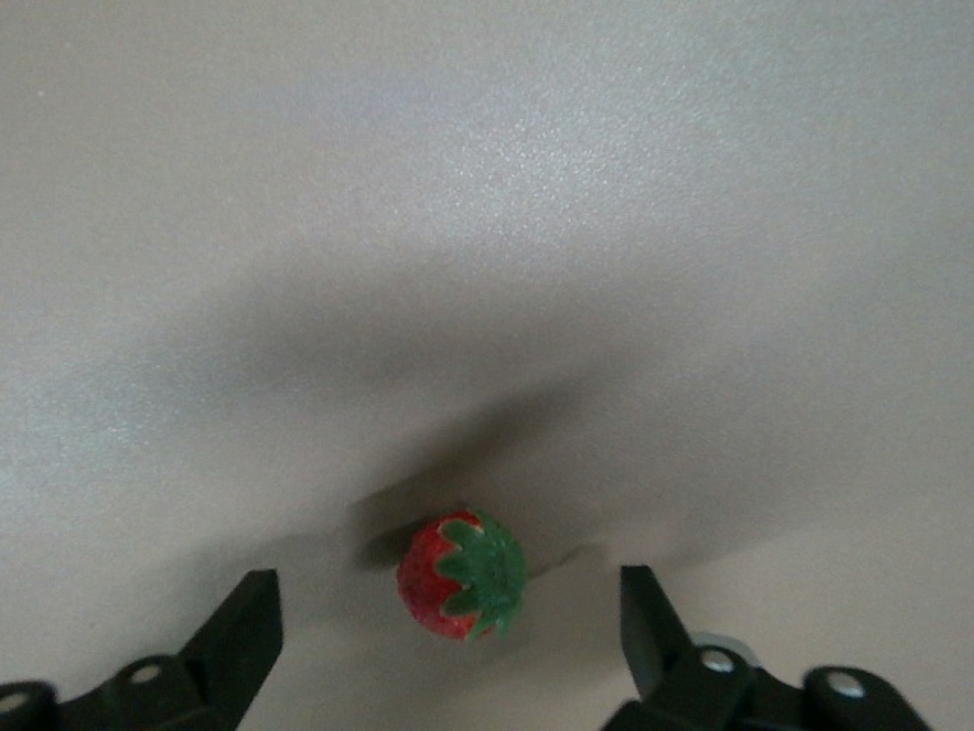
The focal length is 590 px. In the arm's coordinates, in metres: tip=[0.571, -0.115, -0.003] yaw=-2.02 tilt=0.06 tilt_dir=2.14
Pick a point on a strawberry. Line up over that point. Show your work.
Strawberry: pixel (461, 574)
Spot straight below the gripper: (452, 582)
Error right in the picture ≈ 0.005 m
Error up in the picture ≈ 0.013 m
Picture right, in the arm's axes = (cos(yaw), sin(yaw)) = (cos(-2.02), sin(-2.02)) = (-0.434, -0.901)
Picture up, in the arm's axes = (-sin(yaw), cos(yaw)) = (0.901, -0.434)
Move = error right × picture right + error up × picture up = 0.005 × (-0.434, -0.901) + 0.013 × (0.901, -0.434) = (0.010, -0.010) m
Target = tip + move = (0.571, -0.115) + (0.010, -0.010) = (0.581, -0.125) m
Distance to move = √(0.010² + (-0.010)²) = 0.014 m
Lined up before the move (within 0.02 m)? 0.014 < 0.02, so yes
